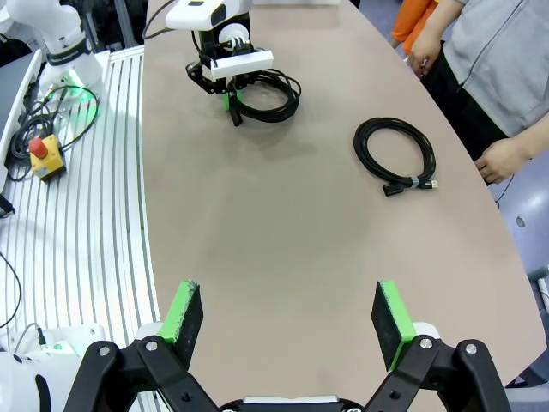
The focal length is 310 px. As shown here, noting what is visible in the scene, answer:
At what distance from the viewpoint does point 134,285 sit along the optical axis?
1.695ft

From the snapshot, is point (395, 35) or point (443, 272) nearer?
point (443, 272)

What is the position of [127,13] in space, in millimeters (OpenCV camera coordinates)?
(-898, -1207, 1451)

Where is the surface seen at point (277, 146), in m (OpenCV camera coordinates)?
(0.004, -0.106, 0.495)

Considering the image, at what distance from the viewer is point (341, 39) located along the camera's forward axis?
0.664 metres

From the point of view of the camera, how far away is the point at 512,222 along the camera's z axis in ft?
5.037

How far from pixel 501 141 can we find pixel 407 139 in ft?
1.022

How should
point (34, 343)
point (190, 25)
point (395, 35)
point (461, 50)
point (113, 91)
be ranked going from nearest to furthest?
point (190, 25) < point (34, 343) < point (461, 50) < point (113, 91) < point (395, 35)

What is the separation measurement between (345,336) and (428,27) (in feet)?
2.811

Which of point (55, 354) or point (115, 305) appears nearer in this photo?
point (55, 354)

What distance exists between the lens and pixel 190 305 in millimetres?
126

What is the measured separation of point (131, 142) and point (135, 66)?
0.311m

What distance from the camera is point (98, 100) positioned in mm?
706

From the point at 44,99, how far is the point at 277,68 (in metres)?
0.625

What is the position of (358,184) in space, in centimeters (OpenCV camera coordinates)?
(13.0, -4.3, 47.4)

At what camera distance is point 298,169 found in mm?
477

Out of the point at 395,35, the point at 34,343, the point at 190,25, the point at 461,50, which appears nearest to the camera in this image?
the point at 190,25

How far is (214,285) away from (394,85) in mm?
541

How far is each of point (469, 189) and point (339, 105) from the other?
29.2cm

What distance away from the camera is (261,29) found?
25.78 inches

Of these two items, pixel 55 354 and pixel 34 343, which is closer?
pixel 55 354

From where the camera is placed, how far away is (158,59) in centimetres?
58.4

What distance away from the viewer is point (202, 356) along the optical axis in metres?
0.347
